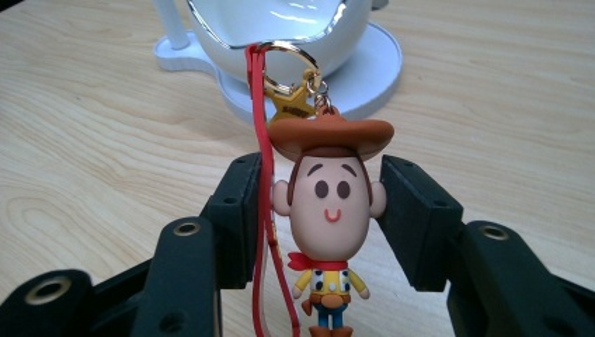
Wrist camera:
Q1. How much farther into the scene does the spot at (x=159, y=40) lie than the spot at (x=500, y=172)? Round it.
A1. 5 inches

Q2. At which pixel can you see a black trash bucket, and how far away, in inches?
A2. black trash bucket not visible

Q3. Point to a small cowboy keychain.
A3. (x=329, y=211)

